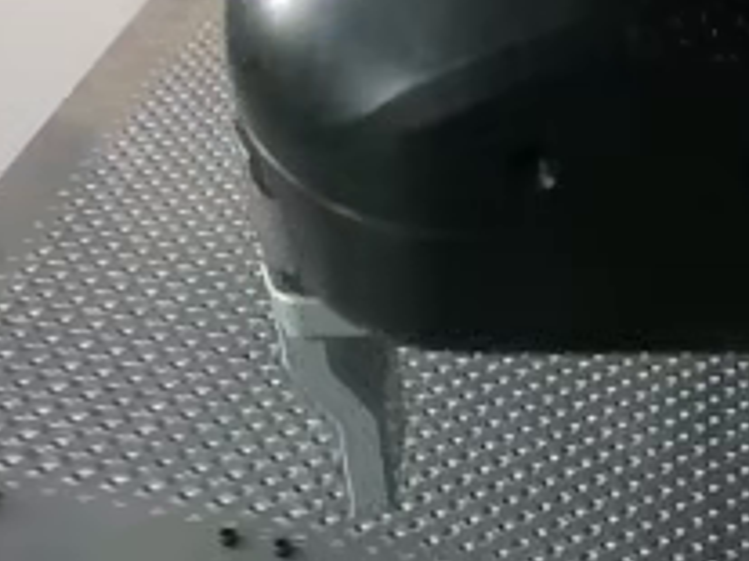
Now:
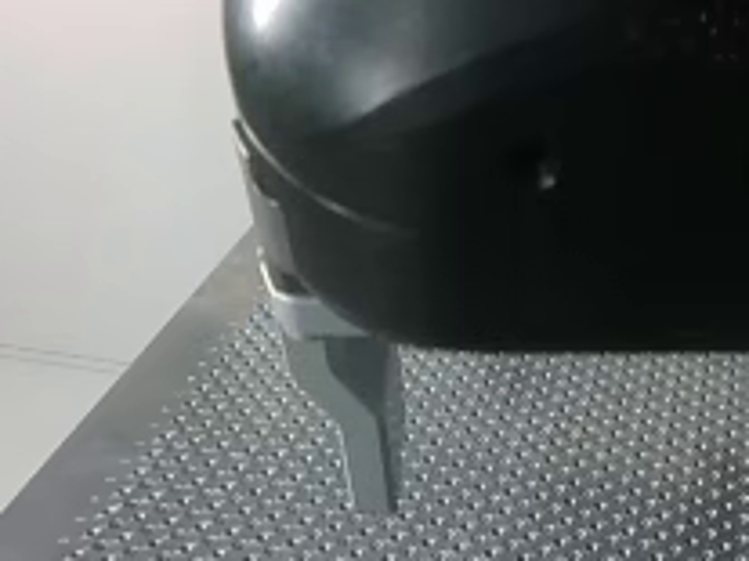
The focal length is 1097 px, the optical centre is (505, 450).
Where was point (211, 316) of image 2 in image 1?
[84, 127]
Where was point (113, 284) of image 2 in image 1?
out of view
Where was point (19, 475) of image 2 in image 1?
out of view
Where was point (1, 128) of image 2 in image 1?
out of view
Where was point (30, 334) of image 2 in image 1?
out of view
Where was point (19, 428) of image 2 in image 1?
out of view
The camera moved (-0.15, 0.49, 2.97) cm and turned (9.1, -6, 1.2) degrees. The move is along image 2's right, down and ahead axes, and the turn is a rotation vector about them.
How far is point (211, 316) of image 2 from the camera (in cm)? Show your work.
Match in image 1: (84, 127)
Lens distortion: small
With the camera's turn undone = (84, 127) rotated by (-9.1, 6, -1.2) degrees = (218, 324)
Shift in y = 324 - 316 = 8 px, too small to triangulate
Depth ≈ 87.8 cm
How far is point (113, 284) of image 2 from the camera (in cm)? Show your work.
Match in image 1: out of view, so can't triangulate
Depth ≈ 193.1 cm
